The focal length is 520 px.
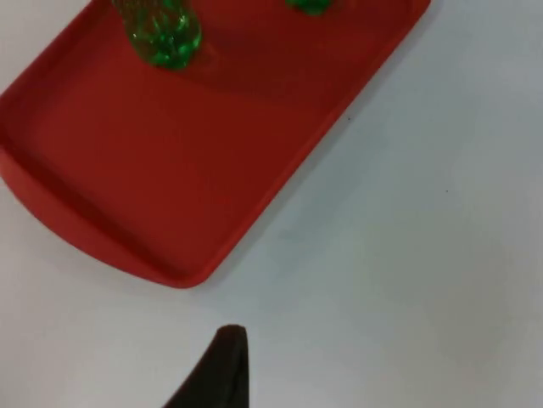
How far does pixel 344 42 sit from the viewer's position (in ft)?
1.505

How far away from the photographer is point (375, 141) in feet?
1.417

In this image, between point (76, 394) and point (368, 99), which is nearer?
point (76, 394)

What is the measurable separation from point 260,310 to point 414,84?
9.10 inches

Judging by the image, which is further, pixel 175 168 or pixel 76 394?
pixel 175 168

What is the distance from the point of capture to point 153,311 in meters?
0.406

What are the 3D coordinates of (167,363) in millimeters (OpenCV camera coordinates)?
(-78, 109, 392)

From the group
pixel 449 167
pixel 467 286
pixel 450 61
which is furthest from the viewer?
pixel 450 61

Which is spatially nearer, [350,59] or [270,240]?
[270,240]

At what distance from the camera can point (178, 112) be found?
455mm

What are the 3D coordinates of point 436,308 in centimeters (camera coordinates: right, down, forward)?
(12.3, 6.6, 38.5)

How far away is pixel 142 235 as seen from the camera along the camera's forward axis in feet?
1.384

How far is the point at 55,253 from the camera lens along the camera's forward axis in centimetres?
42.9

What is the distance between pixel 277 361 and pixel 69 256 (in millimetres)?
191

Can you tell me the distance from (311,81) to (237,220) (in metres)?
0.140

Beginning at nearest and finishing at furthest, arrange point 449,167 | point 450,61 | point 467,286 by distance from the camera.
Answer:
1. point 467,286
2. point 449,167
3. point 450,61

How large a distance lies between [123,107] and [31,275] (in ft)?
0.535

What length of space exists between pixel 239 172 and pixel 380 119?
12.7cm

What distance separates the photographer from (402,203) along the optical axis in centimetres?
41.3

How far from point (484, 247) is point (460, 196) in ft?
0.144

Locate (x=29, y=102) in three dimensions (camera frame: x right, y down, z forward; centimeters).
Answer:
(-21.7, -10.5, 47.0)

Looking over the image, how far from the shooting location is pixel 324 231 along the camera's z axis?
0.412 meters

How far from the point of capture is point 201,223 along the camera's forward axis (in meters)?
0.421
